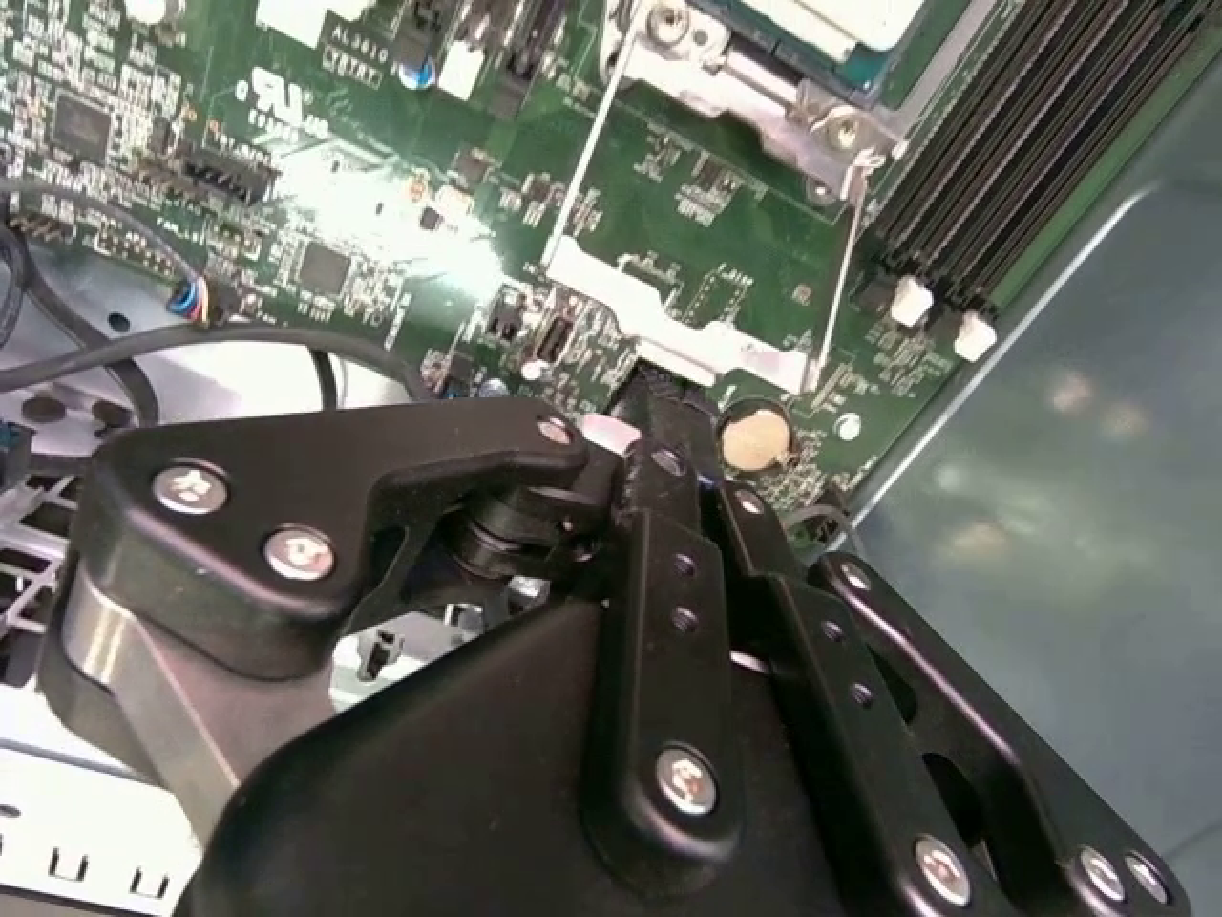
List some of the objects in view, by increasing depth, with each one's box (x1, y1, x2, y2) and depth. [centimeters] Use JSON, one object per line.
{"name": "black memory slot", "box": [871, 0, 1222, 308], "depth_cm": 16.8}
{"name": "green circuit board", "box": [0, 0, 960, 508], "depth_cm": 18.3}
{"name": "black cable", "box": [29, 258, 160, 428], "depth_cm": 19.0}
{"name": "black cable", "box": [309, 348, 340, 411], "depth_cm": 20.6}
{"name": "black cable", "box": [781, 504, 867, 558], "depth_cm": 22.9}

